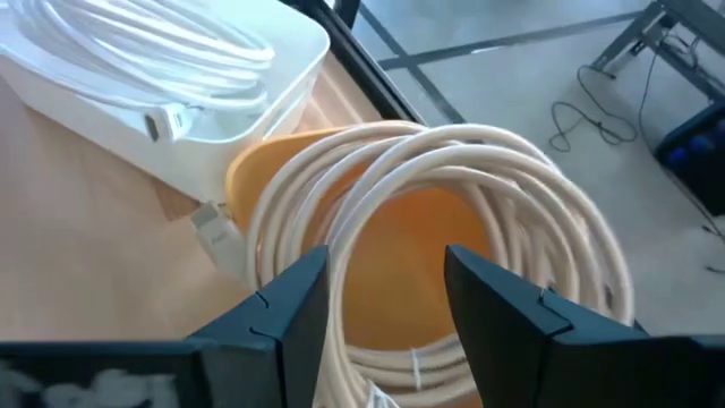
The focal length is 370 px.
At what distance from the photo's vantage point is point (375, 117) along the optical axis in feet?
1.137

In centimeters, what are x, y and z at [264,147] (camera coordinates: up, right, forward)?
(3.0, -5.3, 20.2)

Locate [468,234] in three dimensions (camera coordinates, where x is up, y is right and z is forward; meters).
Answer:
(-0.020, 0.069, 0.238)

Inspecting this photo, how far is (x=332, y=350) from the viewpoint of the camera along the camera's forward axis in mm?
144

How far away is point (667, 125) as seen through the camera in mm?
2302

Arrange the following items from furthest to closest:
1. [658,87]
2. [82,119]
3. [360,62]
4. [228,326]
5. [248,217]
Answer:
1. [658,87]
2. [360,62]
3. [82,119]
4. [248,217]
5. [228,326]

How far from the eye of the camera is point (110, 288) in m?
0.215

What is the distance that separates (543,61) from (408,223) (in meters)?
2.513

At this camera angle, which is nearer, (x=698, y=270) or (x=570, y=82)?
(x=698, y=270)

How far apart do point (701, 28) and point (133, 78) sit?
2914 millimetres

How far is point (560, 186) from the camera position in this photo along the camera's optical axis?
0.162 metres

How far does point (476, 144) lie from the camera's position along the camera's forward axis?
0.504 feet

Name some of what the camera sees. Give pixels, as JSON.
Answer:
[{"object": "coiled beige display cables", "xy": [476, 159]}]

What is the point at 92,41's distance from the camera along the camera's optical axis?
7.47 inches

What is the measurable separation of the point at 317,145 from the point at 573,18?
338.6 cm

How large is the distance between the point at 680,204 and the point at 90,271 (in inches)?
100.84

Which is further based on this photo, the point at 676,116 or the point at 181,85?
the point at 676,116

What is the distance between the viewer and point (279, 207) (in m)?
0.176
